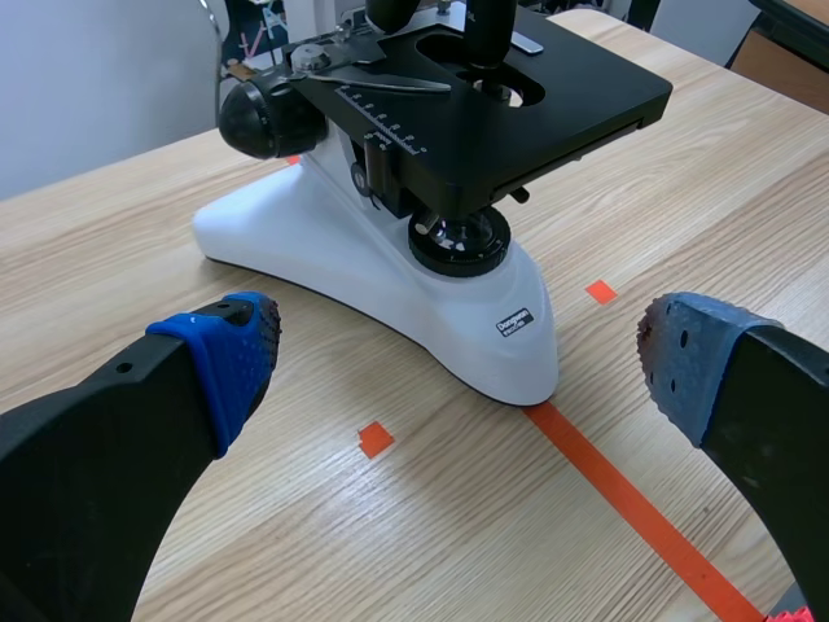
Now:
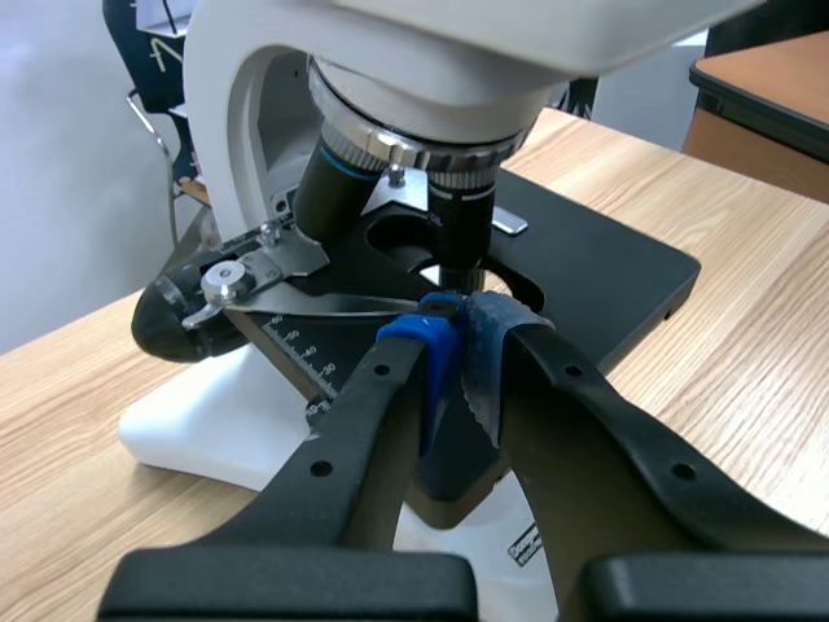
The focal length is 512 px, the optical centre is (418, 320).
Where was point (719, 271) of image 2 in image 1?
[727, 169]
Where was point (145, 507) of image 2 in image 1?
[210, 290]
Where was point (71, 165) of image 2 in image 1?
[124, 35]
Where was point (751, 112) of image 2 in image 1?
[805, 34]
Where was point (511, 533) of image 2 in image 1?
[501, 313]
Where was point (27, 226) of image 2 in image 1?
[81, 92]
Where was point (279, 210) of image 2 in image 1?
[346, 24]
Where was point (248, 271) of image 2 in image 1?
[325, 53]
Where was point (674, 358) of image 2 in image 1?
[666, 232]
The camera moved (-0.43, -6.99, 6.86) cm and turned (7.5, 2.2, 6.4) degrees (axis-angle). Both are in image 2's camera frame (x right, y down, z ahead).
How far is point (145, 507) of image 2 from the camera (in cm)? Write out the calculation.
Same point in image 1: (210, 290)
Lens distortion: small
With the camera's turn undone = (210, 290) rotated by (-7.5, -2.2, -6.4) degrees = (188, 382)
Parallax in y = 382 - 507 = -125 px
Pixels from centre = 382 - 320 = 62 px
Depth = (focal length * move down - pixels from centre * move ahead) / parallax = (512 * (-6.99) - 62 * 6.86) / (-125) = (-3578.88 - 425.32) / (-125) = -4004.2 / (-125) = 32.0 cm
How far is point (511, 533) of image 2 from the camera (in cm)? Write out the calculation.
Same point in image 1: (501, 313)
Lens distortion: small
With the camera's turn undone = (501, 313) rotated by (-7.5, -2.2, -6.4) degrees = (484, 372)
Parallax in y = 372 - 533 = -161 px
Pixels from centre = 372 - 320 = 52 px
Depth = (focal length * move down - pixels from centre * move ahead) / parallax = (512 * (-6.99) - 52 * 6.86) / (-161) = (-3578.88 - 356.72) / (-161) = -3935.6 / (-161) = 24.4 cm
